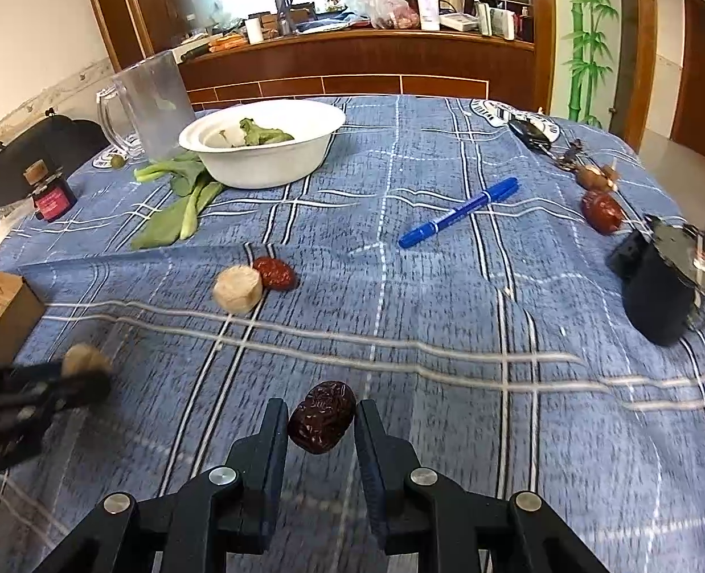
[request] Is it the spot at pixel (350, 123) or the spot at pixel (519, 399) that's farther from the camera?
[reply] It's the spot at pixel (350, 123).
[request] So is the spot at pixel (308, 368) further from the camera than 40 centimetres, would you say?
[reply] no
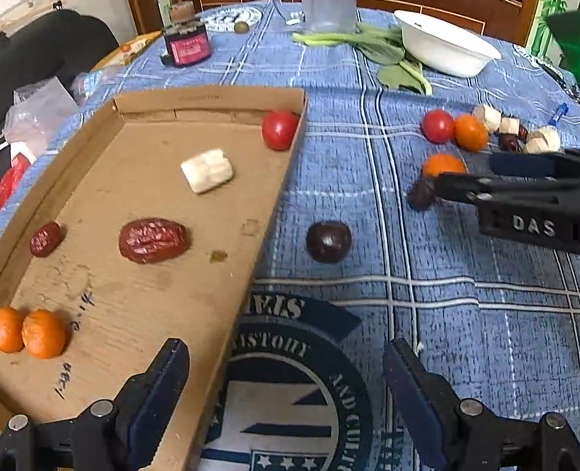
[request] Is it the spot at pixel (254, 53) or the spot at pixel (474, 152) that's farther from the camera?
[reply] It's the spot at pixel (254, 53).
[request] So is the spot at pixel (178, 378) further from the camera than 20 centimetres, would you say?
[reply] no
